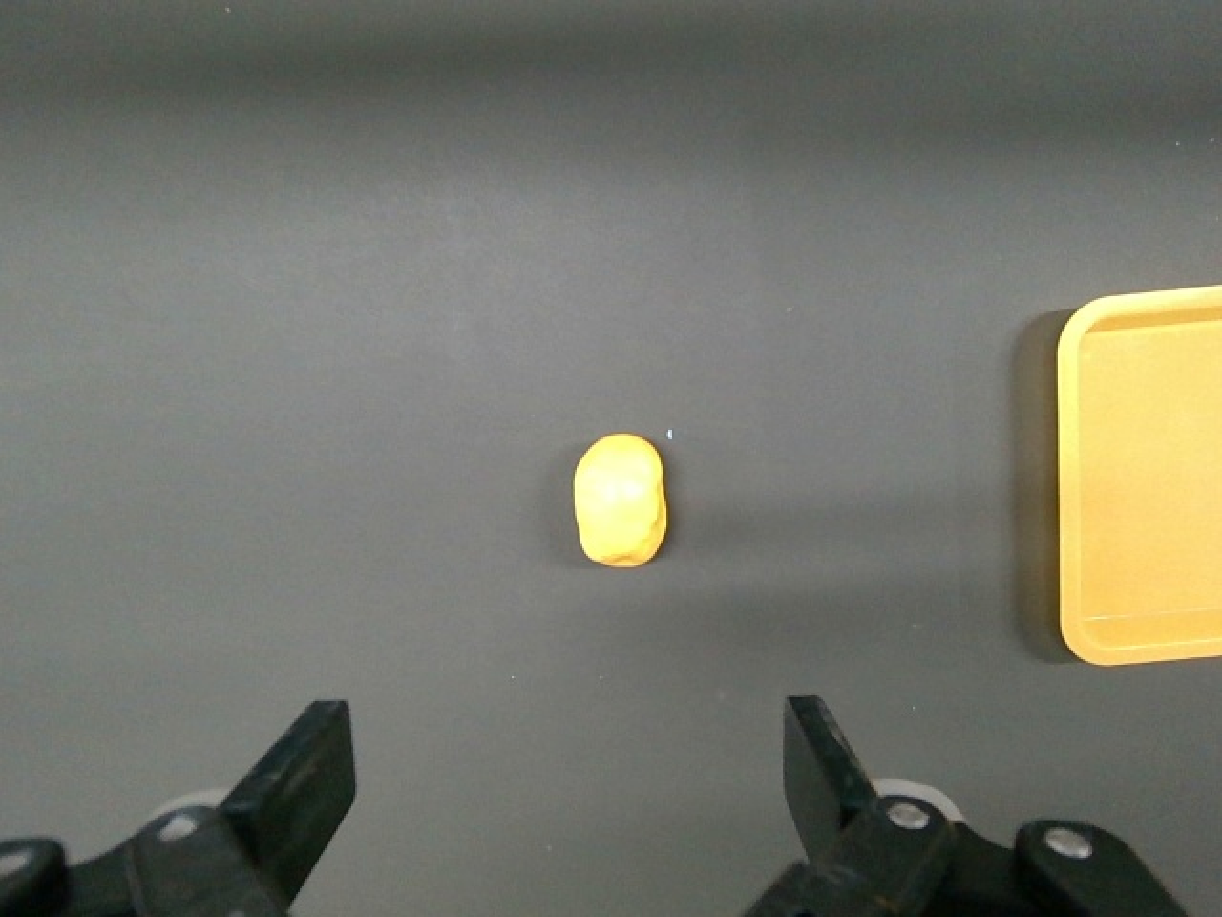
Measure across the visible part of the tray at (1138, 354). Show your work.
Physical span ~ 26.3 cm
Edges: (1139, 295), (1139, 661)
Span in the image = 661 - 295 = 366 px
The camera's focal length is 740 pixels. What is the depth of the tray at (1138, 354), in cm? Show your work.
Distance from the camera = focal length * physical span / span in the image = 740 * 26.3 / 366 = 53.2 cm
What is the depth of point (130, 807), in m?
0.585
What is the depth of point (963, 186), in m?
0.519
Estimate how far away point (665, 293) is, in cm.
53.0
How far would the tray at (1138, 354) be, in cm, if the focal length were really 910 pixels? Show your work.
Distance from the camera = focal length * physical span / span in the image = 910 * 26.3 / 366 = 65.4 cm
